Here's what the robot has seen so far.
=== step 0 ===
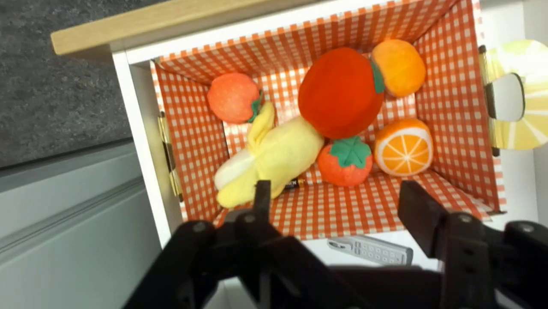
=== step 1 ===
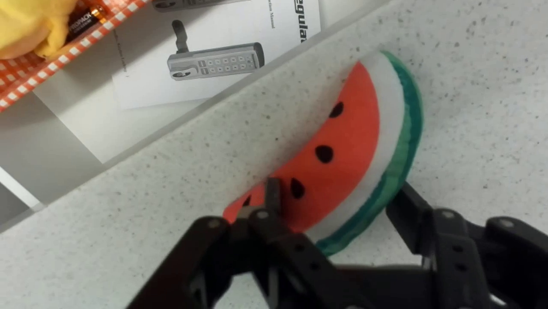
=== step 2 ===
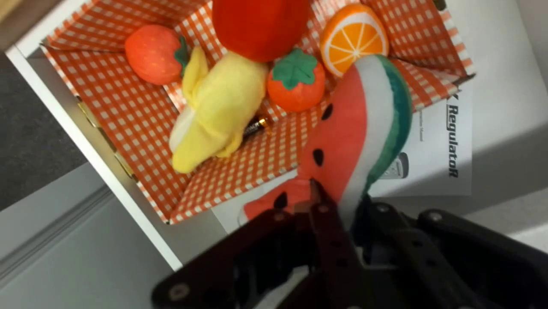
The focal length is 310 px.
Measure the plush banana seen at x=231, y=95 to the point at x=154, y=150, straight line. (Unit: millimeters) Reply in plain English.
The 3D distance between the plush banana seen at x=231, y=95 and the point at x=154, y=150 comes to 93 millimeters.
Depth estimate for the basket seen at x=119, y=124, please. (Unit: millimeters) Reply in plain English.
The distance from the camera to the basket seen at x=119, y=124 is 275 millimeters.
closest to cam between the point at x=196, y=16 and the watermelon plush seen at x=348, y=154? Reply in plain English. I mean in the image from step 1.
Between the point at x=196, y=16 and the watermelon plush seen at x=348, y=154, the lens is nearest to the watermelon plush seen at x=348, y=154.
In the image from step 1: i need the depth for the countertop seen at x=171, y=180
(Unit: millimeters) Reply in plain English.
The camera is separated from the countertop seen at x=171, y=180 by 191 millimeters.
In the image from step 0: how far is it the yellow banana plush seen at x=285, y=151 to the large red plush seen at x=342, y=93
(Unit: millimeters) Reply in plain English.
The vector from the yellow banana plush seen at x=285, y=151 to the large red plush seen at x=342, y=93 has a length of 79 millimeters.
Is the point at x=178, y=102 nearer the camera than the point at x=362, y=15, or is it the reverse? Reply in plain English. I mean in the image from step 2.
Between the point at x=178, y=102 and the point at x=362, y=15, the one closer to the camera is the point at x=362, y=15.
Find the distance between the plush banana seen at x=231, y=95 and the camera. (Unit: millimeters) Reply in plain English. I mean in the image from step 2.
The camera sees the plush banana seen at x=231, y=95 at a depth of 276 millimeters.
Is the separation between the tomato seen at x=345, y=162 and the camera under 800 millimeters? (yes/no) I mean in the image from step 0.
yes
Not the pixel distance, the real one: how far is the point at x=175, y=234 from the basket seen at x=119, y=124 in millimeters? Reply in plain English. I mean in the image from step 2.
A string stretched from the point at x=175, y=234 to the basket seen at x=119, y=124 would measure 122 millimeters.
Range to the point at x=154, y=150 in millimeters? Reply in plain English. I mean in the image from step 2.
The camera sees the point at x=154, y=150 at a depth of 298 millimeters.
